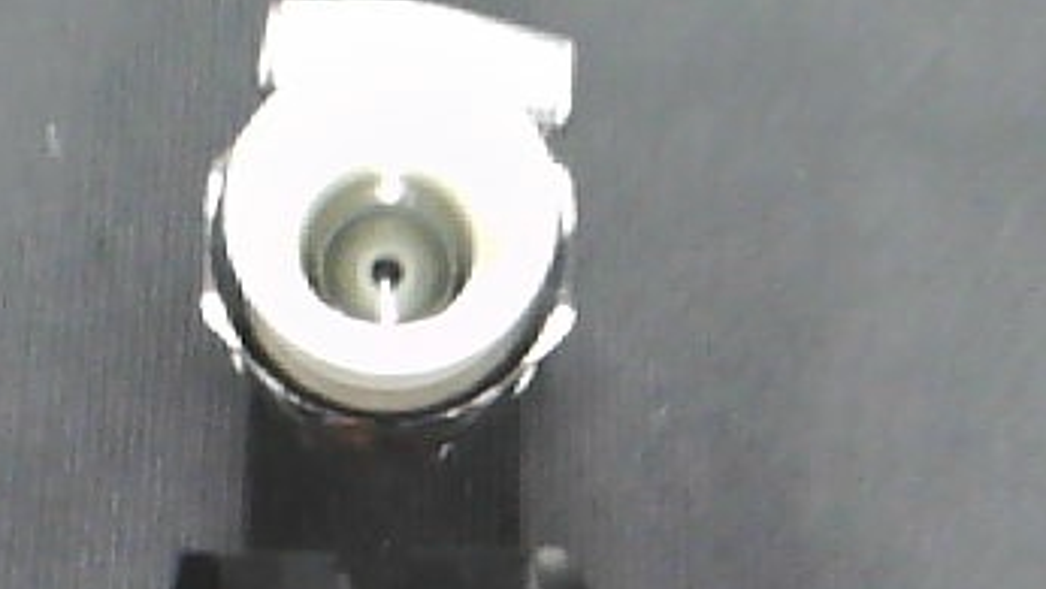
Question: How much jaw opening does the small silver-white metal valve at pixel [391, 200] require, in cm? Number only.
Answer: 4.8

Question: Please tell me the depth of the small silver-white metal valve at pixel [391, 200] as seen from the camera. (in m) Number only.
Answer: 0.201

